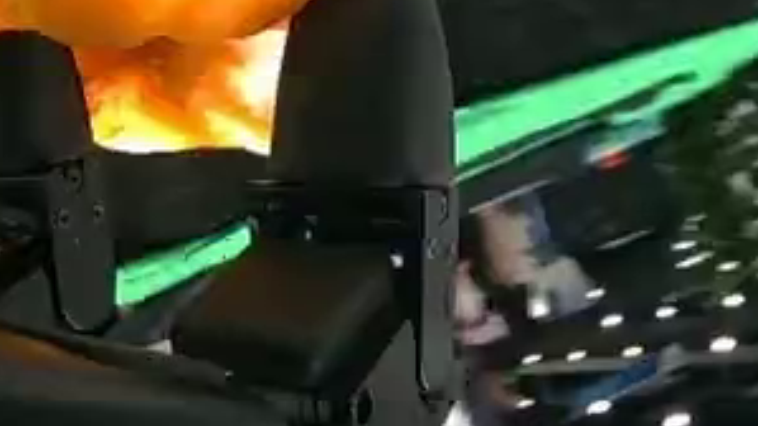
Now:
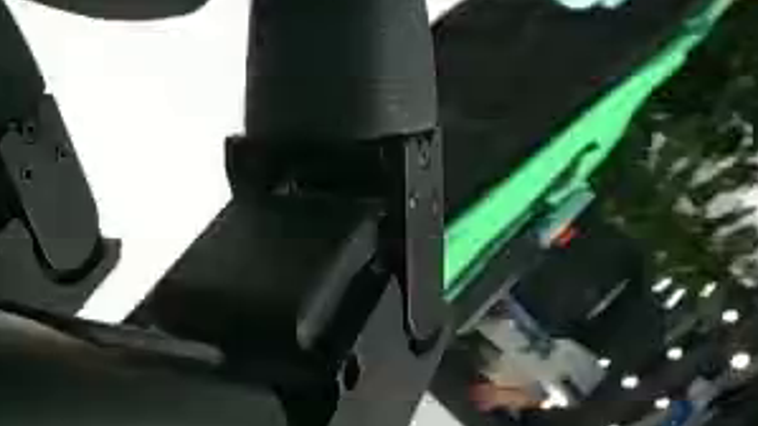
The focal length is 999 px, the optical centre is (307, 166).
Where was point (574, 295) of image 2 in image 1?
[594, 222]
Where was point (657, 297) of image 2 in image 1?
[673, 256]
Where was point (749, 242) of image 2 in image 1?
out of view
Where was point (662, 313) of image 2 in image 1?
[672, 271]
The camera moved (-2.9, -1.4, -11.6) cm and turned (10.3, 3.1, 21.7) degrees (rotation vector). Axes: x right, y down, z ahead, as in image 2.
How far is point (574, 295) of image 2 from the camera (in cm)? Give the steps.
Same point in image 1: (594, 222)
Lens distortion: small
With the camera's turn undone = (594, 222) rotated by (-10.3, -3.1, -21.7) degrees = (576, 298)
Parallax in y = 298 - 295 = 3 px, too small to triangulate
Depth: about 422.6 cm
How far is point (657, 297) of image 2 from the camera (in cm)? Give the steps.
Same point in image 1: (673, 256)
Lens distortion: small
With the camera's turn undone = (673, 256) rotated by (-10.3, -3.1, -21.7) degrees = (661, 300)
Parallax in x = 661 - 657 = 4 px, too small to triangulate
Depth: about 435.4 cm
